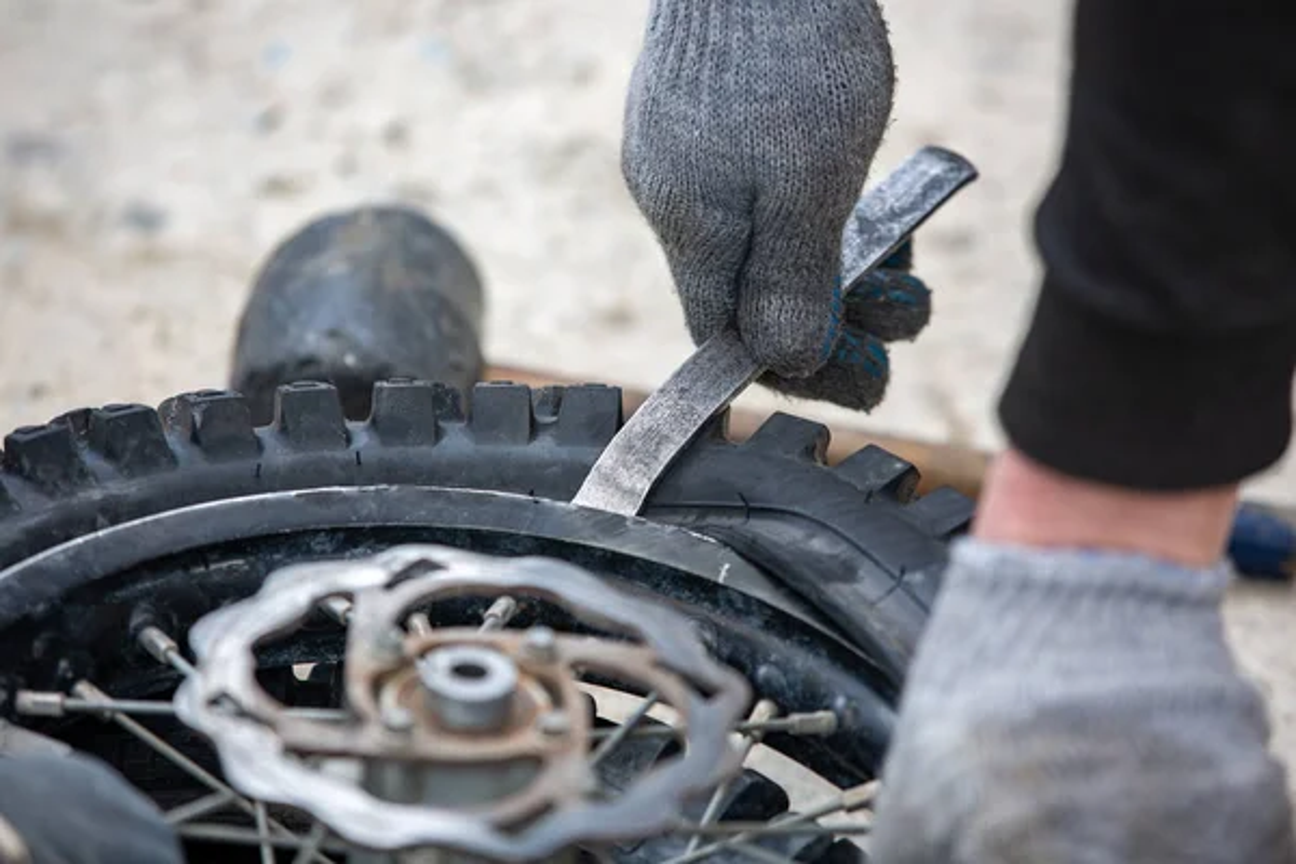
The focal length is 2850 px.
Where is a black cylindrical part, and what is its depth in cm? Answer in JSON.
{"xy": [361, 309], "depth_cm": 155.2}
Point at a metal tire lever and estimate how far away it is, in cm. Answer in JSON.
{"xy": [729, 351], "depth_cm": 131.3}
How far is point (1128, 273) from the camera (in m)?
0.935
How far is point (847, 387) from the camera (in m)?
1.406
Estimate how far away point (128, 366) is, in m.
1.967
